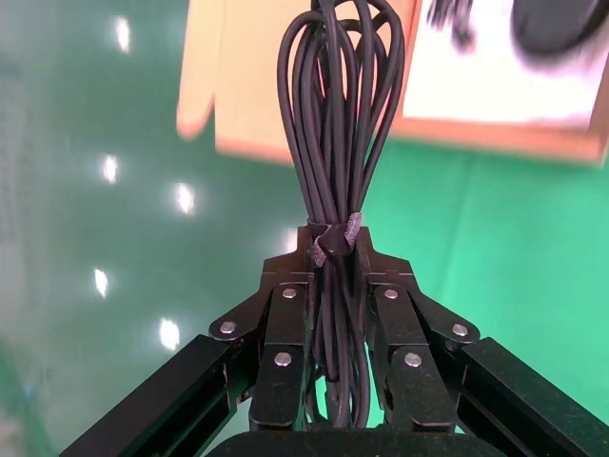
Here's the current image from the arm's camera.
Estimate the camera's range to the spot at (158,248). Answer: About 62.2 cm.
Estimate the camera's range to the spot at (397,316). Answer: About 11.0 cm.
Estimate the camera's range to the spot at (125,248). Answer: About 68.1 cm.
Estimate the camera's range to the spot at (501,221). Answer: About 32.8 cm.
